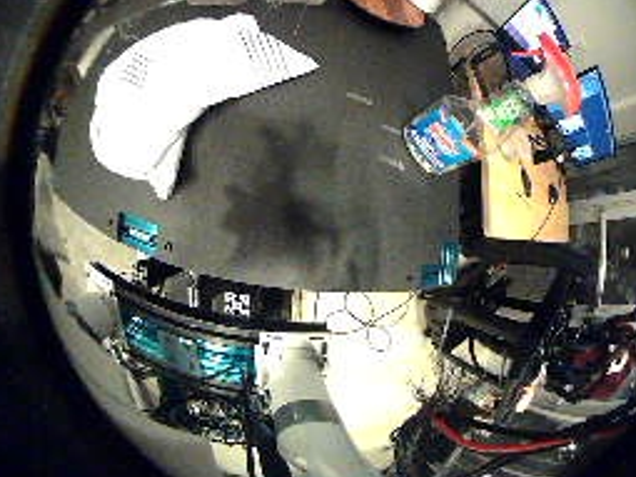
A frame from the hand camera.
Q1. Looking at this photo, is the spot at pixel (x=405, y=328) or the spot at pixel (x=397, y=206) farther from where the picture was taken?
A1. The spot at pixel (x=405, y=328).

Q2. I want to know how far the spot at pixel (x=425, y=218) is from the spot at pixel (x=397, y=206). I need it in meters. No need to be exact.
A2. 0.06 m.

Q3. Can you tell how far the spot at pixel (x=440, y=56) is from the camera? I need it in meters. No need to be exact.
A3. 0.29 m.

